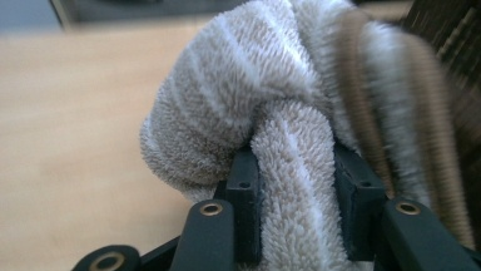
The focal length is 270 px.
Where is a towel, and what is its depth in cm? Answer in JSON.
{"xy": [249, 90], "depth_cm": 8.6}
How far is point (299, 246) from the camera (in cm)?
7.6
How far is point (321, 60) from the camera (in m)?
0.086
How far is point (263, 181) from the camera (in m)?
0.087
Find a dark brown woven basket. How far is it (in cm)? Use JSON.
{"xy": [476, 31], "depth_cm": 24.6}
